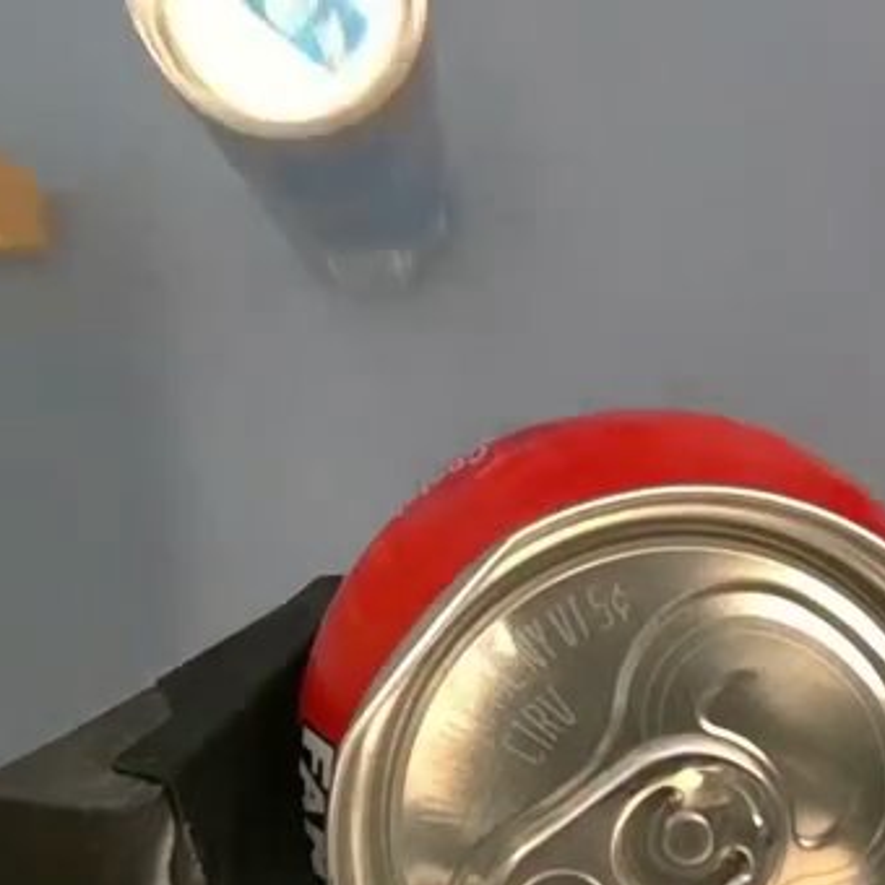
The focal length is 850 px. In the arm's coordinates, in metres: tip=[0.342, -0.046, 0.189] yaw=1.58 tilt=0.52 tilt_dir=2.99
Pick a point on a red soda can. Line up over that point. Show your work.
Red soda can: at (680, 730)
Spot straight below the gripper: (622, 624)
Error right in the picture ≈ -0.001 m
Error up in the picture ≈ -0.009 m
Picture right, in the arm's axes = (cos(yaw), sin(yaw)) = (cos(1.58), sin(1.58)) = (-0.009, 1.000)
Picture up, in the arm's axes = (-sin(yaw), cos(yaw)) = (-1.000, -0.009)
Move = error right * picture right + error up * picture up = -0.001 * (-0.009, 1.000) + (-0.009) * (-1.000, -0.009) = (0.009, -0.001) m
Goal = tip + move = (0.342, -0.046) + (0.009, -0.001) = (0.351, -0.047) m
Distance to move = sqrt(0.009^2 + (-0.001)^2) = 0.009 m
Already lined up (within 0.02 m)? 0.009 < 0.02, so yes
